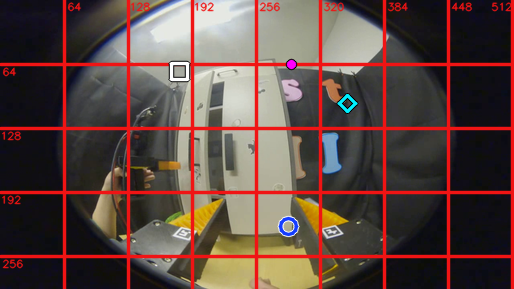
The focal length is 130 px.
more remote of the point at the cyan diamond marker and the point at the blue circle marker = the point at the cyan diamond marker
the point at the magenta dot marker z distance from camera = 189 centimeters
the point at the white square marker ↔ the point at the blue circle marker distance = 251 centimeters
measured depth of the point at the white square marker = 147 centimeters
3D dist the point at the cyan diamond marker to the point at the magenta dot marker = 173 centimeters
